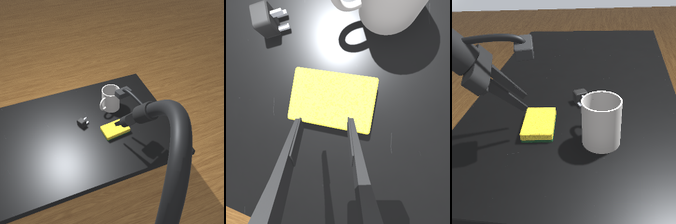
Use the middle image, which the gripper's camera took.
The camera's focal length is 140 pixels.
Operator: distance camera the charger seen at column 267, row 19
a: 0.359 metres
b: 0.081 metres
c: 0.039 metres
d: 0.171 metres
Robot: d: 0.171 metres
Operator: Compared with point column 276, row 103, is the sponge seen at column 333, row 98 closer to the camera?
a: No
b: Yes
Robot: b: Yes
Operator: Depth estimate for point column 378, row 44, please.
a: 0.191 metres
b: 0.414 metres
c: 0.895 metres
d: 0.088 metres
Robot: a: 0.191 metres
Operator: Let me know the depth of point column 381, row 13.
a: 0.095 metres
b: 0.060 metres
c: 0.149 metres
Robot: c: 0.149 metres
Operator: depth from camera for point column 228, row 33
a: 0.101 metres
b: 0.952 metres
c: 0.214 metres
d: 0.451 metres
Robot: c: 0.214 metres
Operator: Now find how far the sponge seen at column 333, row 98 is from the charger seen at column 267, row 19.
a: 0.519 metres
b: 0.138 metres
c: 0.071 metres
d: 0.268 metres
Robot: b: 0.138 metres
Operator: Estimate the distance between the camera and point column 240, row 145.
a: 0.220 metres
b: 0.953 metres
c: 0.584 metres
d: 0.358 metres
Robot: a: 0.220 metres
Operator: Is the gap between the camera and point column 404, row 91 smaller than 0.4 metres?
a: Yes
b: No
Robot: a: Yes
